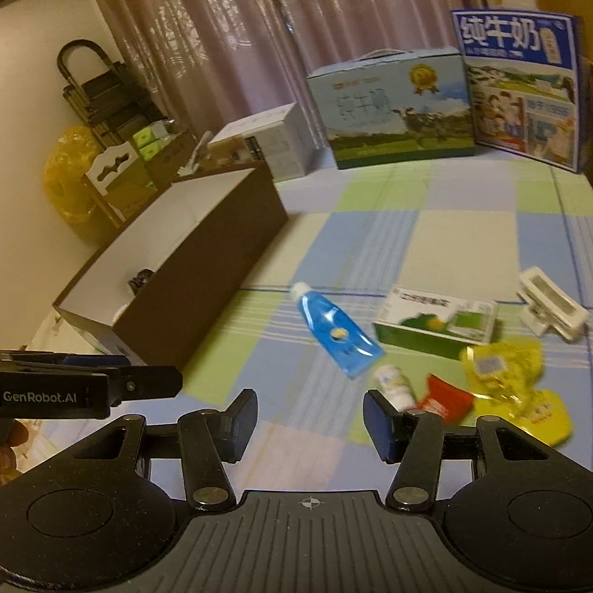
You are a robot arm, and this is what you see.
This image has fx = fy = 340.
Q: Which is closer to the camera if you compare the green-and-white carton at 416,319 and the brown box at 205,229?
A: The green-and-white carton.
Q: Edge to edge, how wide is the bottle at 352,351?
A: 4.0 cm.
Q: between the red packet at 444,400 and the bottle at 352,351 which is further from camera
A: The bottle.
